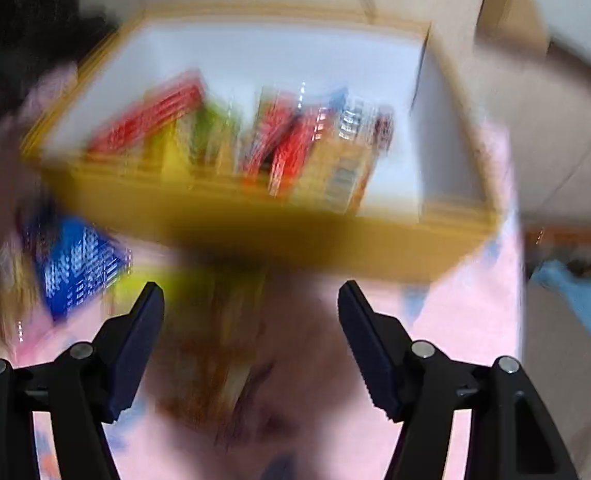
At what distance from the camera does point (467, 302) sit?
0.850 ft

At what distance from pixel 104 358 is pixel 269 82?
350 millimetres

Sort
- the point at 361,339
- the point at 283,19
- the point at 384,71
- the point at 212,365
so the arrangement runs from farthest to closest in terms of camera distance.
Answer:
the point at 384,71, the point at 283,19, the point at 212,365, the point at 361,339

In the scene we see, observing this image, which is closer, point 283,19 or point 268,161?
point 268,161

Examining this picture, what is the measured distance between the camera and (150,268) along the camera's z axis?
25.4 centimetres

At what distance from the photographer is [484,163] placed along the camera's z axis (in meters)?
0.176

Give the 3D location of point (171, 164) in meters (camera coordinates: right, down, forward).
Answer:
(-0.098, -0.060, 0.235)

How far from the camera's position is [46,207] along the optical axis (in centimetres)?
24.6

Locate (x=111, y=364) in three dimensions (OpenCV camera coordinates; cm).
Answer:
(-4.4, 3.3, 6.6)

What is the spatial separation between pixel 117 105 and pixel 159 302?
26.6cm

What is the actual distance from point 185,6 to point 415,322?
480mm

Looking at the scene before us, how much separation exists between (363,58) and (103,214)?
0.295 m

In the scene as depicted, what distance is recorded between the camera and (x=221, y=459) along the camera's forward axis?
0.197 metres

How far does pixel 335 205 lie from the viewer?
0.519 ft

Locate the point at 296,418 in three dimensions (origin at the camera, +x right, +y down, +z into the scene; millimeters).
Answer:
(5, 137, 217)

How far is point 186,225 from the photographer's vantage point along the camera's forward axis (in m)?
0.202

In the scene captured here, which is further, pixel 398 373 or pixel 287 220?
pixel 287 220

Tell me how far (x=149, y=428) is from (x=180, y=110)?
0.262 meters

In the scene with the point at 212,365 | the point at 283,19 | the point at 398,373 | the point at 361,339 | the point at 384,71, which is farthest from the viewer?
the point at 384,71

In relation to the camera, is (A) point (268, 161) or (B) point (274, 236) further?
(A) point (268, 161)

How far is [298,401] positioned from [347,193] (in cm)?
15.9

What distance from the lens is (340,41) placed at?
0.920ft

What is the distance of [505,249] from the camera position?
0.930ft
